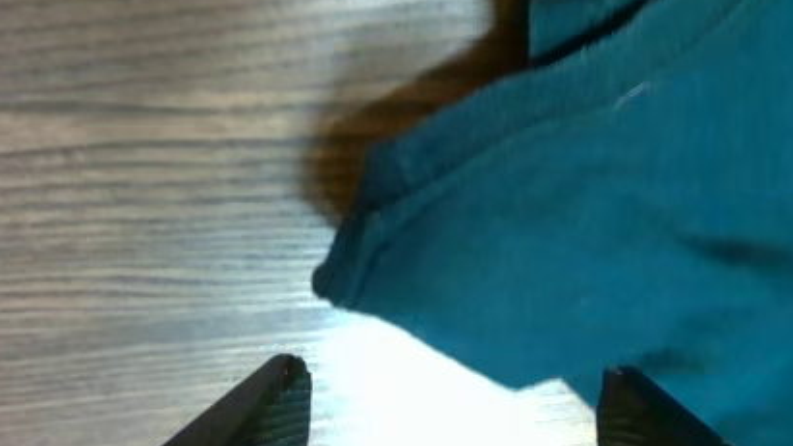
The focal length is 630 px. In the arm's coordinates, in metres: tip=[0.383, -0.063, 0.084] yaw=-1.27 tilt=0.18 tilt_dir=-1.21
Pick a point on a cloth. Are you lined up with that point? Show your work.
Cloth: at (747, 203)
Spot straight below the gripper: (407, 187)
Offset right in the image ≈ 0.102 m
Offset up in the image ≈ -0.018 m
Image right, in the arm's axes = (cos(yaw), sin(yaw)) = (cos(-1.27), sin(-1.27)) = (0.296, -0.955)
Image up, in the arm's axes = (-sin(yaw), cos(yaw)) = (0.955, 0.296)
Move = offset right × image right + offset up × image up = 0.102 × (0.296, -0.955) + (-0.018) × (0.955, 0.296) = (0.013, -0.103) m
Target = tip + move = (0.383, -0.063) + (0.013, -0.103) = (0.396, -0.166) m
Distance to move = √(0.013² + (-0.103)²) = 0.104 m
Lined up (within 0.02 m)? 0.104 ≥ 0.02, so no
